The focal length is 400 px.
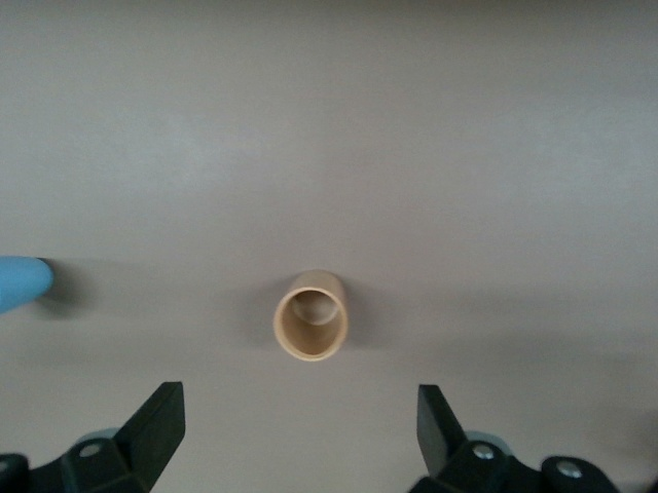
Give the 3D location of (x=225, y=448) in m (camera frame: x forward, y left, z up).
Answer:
(0.584, 0.156, -0.296)

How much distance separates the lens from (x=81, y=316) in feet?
1.857

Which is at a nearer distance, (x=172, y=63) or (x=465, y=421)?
(x=172, y=63)

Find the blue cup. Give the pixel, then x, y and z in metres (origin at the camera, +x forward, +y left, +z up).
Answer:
(22,282), at (0.509, 0.400, -0.045)

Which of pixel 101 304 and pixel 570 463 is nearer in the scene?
pixel 570 463

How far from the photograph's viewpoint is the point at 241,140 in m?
0.533

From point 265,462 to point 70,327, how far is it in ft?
1.135

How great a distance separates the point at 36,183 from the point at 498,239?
64.1 cm

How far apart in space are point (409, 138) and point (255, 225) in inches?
9.40

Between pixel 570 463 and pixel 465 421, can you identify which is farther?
pixel 465 421

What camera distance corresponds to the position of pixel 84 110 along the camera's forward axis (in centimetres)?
53.2

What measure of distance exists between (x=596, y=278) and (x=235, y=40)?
0.586 m

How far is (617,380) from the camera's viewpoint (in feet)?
1.845

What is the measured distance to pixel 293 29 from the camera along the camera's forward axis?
1.690 ft

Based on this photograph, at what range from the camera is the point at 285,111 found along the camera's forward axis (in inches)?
20.78

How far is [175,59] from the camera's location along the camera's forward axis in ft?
1.713

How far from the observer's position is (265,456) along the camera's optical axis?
58.4 cm

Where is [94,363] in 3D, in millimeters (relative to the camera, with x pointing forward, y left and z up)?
(573, 345, -167)
